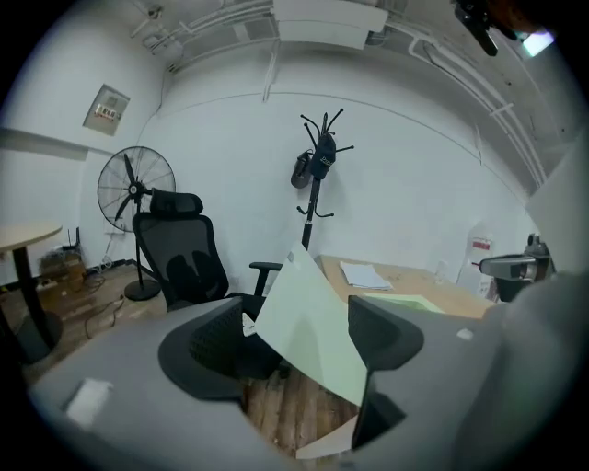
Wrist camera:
Q: How far off is the surface at (246, 252) from whoever took this picture in mm? No need to be exact. Number only.
A: 1078
Q: What's the camera depth reading for the surface at (282, 199) in mm? No need to be exact. Number only.
A: 1016
Q: What distance is the surface at (259, 199) from the camera at in mm? No need to be exact. Number only.
A: 1030
Q: what's the real distance the surface at (197, 217) to the surface at (210, 147)
Measure in mm. No need to be exact. Number only.
A: 715
Q: Which sits in front relative to the camera, the surface at (197, 217) or the surface at (374, 213)?
A: surface at (197, 217)
